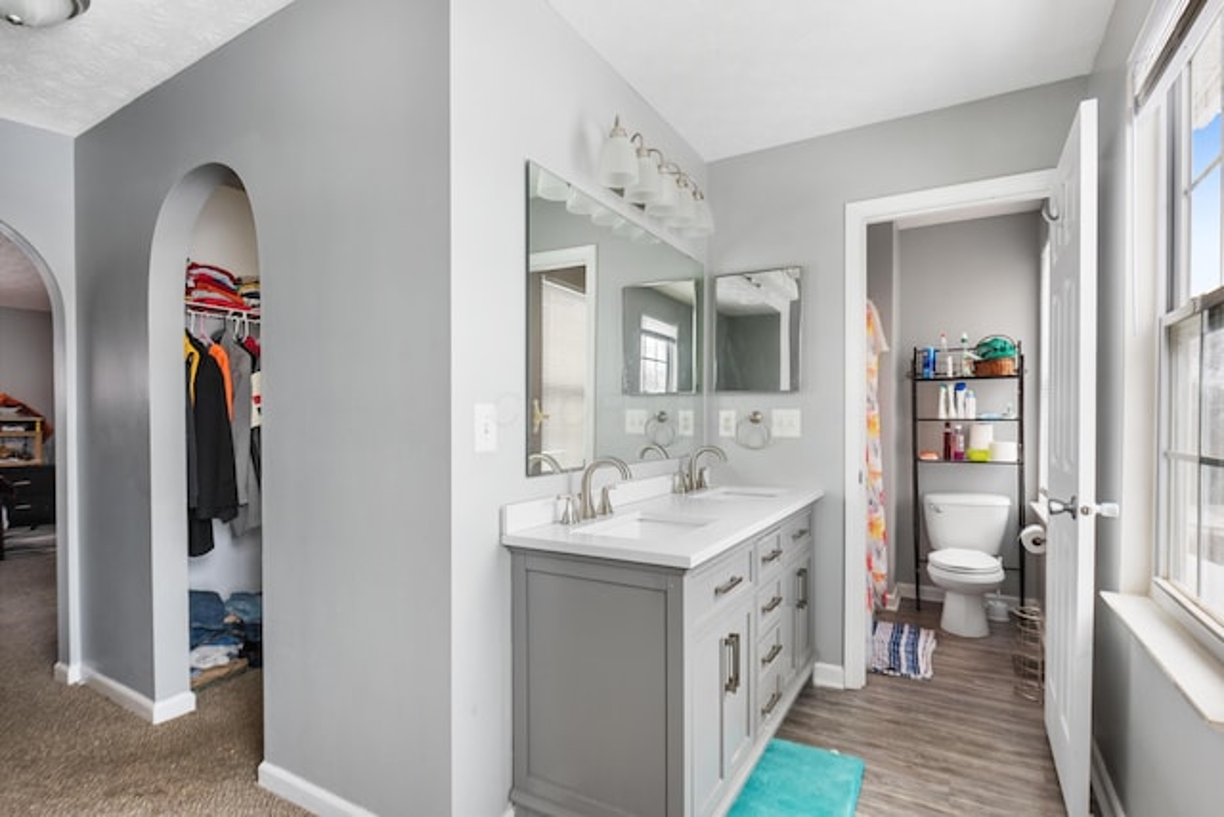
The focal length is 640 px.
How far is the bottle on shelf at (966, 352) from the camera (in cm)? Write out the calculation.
Opposite edges: (966, 332), (966, 376)
Real size ≈ 26.1 cm
Size in pixels = 376 − 332 = 44 px
Depth = focal length × real size ÷ size in pixels = 640 × 26.1 ÷ 44 = 379.6 cm
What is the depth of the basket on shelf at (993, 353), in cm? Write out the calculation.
Opposite edges: (974, 355), (1018, 355)
Real size ≈ 26.2 cm
Size in pixels = 1018 − 974 = 44 px
Depth = focal length × real size ÷ size in pixels = 640 × 26.2 ÷ 44 = 381.1 cm
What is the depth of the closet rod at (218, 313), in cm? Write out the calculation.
Opposite edges: (185, 310), (260, 316)
Real size ≈ 37.6 cm
Size in pixels = √((260 − 185)² + (316 − 310)²) = 75 px
Depth = focal length × real size ÷ size in pixels = 640 × 37.6 ÷ 75 = 320.9 cm
